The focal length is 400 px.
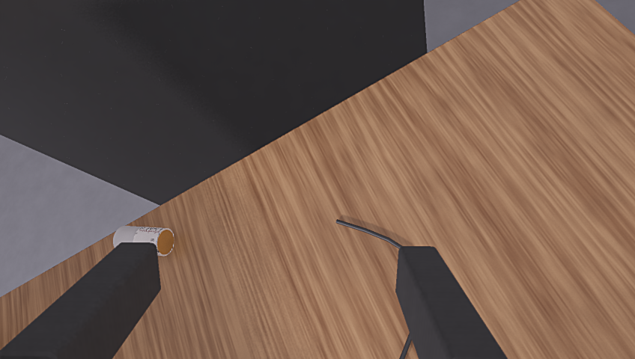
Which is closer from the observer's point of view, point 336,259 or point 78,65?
point 336,259

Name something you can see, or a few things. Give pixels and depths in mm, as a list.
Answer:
- battery (146, 235): 370 mm

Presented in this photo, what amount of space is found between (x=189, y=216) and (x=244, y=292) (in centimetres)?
9.9

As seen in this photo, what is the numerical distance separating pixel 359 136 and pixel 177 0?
14.34 inches

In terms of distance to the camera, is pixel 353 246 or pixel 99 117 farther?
pixel 99 117

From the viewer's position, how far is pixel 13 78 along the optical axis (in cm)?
55.2

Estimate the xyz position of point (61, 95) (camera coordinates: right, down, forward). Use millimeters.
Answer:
(-386, -127, 604)

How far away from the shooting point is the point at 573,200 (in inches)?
11.77

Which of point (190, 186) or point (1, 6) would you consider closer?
point (1, 6)

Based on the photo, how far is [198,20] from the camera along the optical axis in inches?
23.39

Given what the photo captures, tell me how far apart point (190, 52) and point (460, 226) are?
508 mm

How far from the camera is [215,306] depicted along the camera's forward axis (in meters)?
0.35

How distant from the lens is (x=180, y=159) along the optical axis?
0.85 m

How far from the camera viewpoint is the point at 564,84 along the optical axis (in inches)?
13.04

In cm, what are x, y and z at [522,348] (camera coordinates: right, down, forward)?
(14.2, 11.7, 27.6)

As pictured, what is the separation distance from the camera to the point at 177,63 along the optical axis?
2.107ft

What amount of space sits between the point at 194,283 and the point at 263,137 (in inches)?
22.53

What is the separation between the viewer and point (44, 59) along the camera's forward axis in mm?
547
